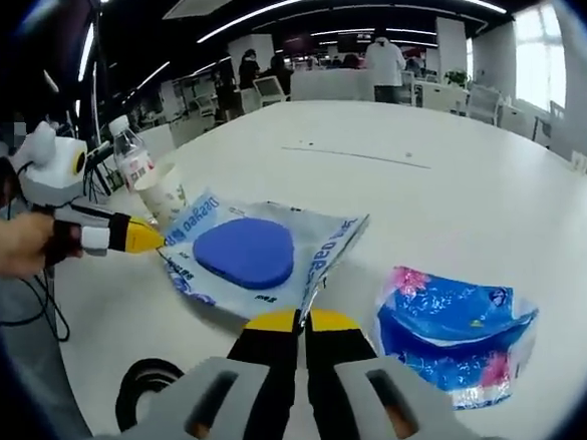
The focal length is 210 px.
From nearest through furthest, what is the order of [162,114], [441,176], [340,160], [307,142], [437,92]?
1. [441,176]
2. [340,160]
3. [307,142]
4. [437,92]
5. [162,114]

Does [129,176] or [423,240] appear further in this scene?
[129,176]

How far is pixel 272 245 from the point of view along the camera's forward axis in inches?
7.37

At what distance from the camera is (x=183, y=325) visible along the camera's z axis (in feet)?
0.512

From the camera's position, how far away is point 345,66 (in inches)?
86.59

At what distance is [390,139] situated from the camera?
0.399 m

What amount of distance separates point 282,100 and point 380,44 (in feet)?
5.025

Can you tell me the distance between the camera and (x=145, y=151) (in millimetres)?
247

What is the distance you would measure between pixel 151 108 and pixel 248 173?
5.257 metres

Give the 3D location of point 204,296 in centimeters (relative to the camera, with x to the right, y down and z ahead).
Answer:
(-7.4, 6.4, 15.7)

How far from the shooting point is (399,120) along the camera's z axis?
51.6cm

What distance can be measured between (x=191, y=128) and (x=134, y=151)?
176.90 inches

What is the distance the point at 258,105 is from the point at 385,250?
3.415 m

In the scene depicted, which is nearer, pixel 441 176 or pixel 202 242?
pixel 202 242

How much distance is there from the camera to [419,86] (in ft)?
6.392

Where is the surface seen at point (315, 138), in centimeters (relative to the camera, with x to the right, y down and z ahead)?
(4.9, -18.2, 44.9)

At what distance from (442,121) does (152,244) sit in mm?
789

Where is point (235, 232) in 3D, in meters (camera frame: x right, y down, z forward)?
(-0.059, 0.012, 0.210)

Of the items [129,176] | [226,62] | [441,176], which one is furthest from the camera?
[226,62]

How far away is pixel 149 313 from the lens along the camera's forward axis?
16.6cm

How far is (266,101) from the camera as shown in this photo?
2.700 m

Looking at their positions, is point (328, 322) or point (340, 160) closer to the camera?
point (328, 322)

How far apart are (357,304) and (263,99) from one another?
3.163m
